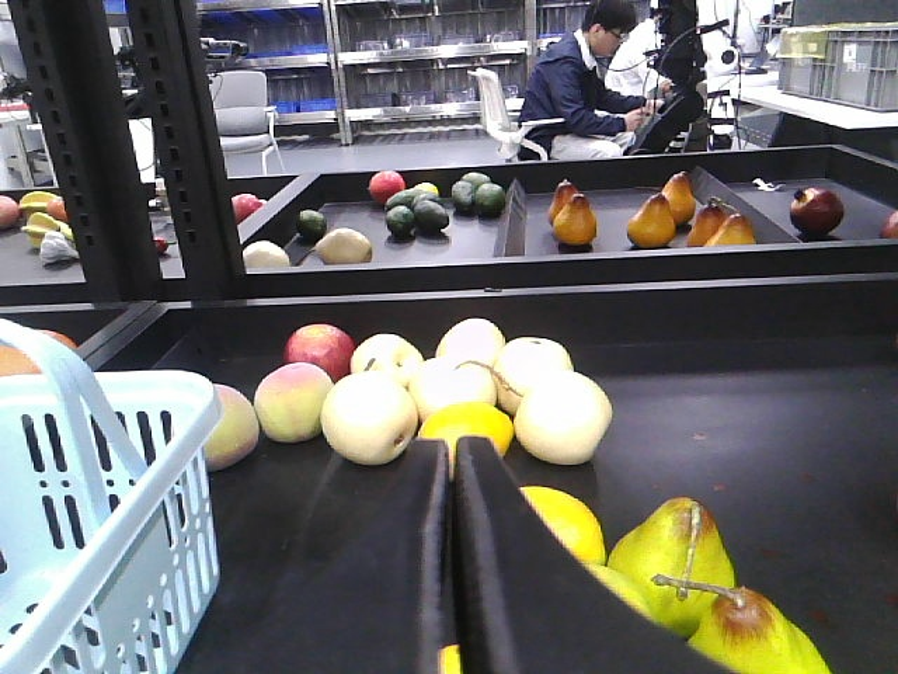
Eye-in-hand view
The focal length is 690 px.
### Distance, please: fingertips to the basket @ <110, 558>. Give it in mm.
approx 263 mm

### From the hand camera, give the lemon @ <568, 518>'s vertical offset from the gripper centerline. Give it in mm.
Moving 214 mm down aligns it.

### How far does the lemon @ <568, 518> sit to either side of the jaws in mm?
82 mm right, roughly.

### How deep is the lemon @ <568, 518> relative to the fingertips, in the gripper's pointing direction in mm?
274 mm or so.

